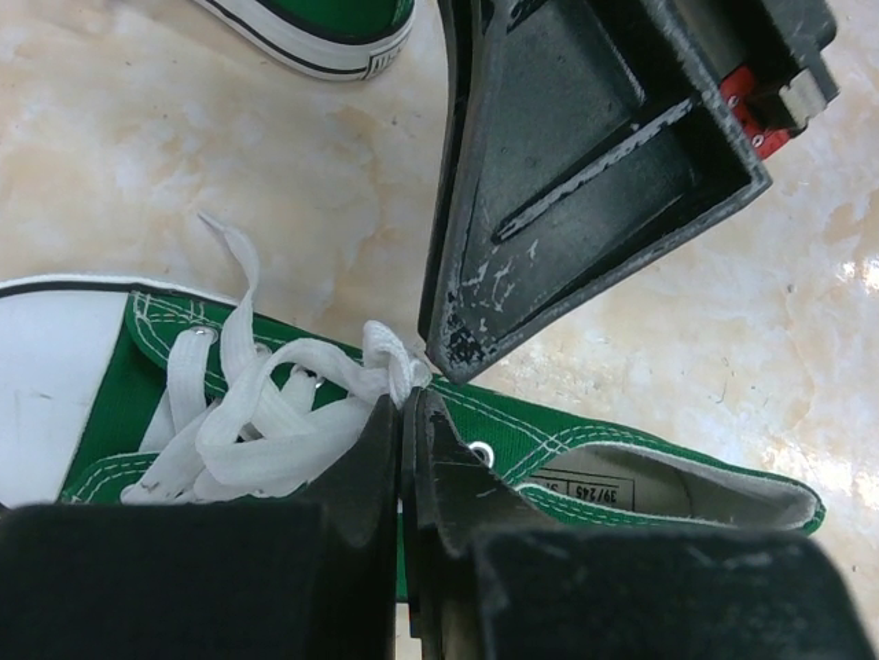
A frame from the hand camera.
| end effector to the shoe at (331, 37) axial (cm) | 15.5 |
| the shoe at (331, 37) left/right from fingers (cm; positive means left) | 3.2 |
